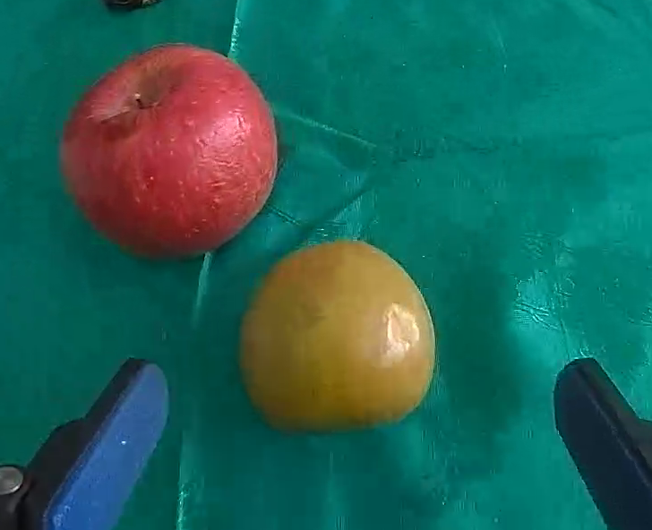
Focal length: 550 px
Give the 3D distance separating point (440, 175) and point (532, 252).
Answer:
I get 4.0 centimetres.
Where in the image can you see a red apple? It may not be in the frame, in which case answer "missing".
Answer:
(169, 152)
